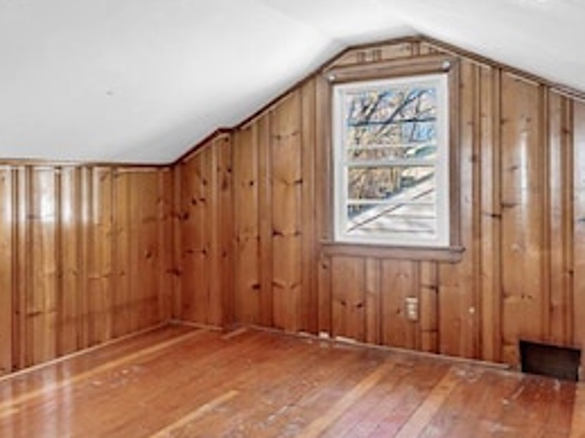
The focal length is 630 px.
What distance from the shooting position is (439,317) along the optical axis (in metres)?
4.36

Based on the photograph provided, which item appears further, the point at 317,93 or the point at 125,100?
the point at 317,93

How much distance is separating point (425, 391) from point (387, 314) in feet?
2.75

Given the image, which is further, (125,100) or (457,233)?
(457,233)

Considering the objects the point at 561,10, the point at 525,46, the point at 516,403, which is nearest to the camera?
the point at 561,10

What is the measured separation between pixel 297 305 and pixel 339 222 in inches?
27.3

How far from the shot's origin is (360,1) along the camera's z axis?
3203mm

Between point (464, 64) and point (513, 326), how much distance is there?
1.62 metres

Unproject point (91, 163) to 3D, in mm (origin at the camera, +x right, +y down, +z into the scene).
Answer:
(-1365, -374, 4065)

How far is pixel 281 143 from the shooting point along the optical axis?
472 cm

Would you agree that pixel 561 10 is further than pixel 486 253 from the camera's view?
No

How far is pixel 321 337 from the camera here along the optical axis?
15.3 ft

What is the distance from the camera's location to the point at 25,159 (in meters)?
3.49

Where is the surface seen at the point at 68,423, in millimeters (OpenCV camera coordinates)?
(-1074, 973, 2911)

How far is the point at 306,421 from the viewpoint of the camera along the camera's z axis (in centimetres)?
317

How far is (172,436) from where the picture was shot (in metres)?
2.86

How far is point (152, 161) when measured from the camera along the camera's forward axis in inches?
184

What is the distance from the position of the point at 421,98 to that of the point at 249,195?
140 cm

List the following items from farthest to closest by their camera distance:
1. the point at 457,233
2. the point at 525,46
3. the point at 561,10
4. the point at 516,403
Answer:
the point at 457,233, the point at 516,403, the point at 525,46, the point at 561,10

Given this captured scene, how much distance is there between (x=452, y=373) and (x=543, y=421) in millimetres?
706

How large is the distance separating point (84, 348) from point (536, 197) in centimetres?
296

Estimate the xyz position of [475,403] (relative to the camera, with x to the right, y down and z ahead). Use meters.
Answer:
(0.89, 0.93, 3.58)

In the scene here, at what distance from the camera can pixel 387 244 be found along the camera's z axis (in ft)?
14.6
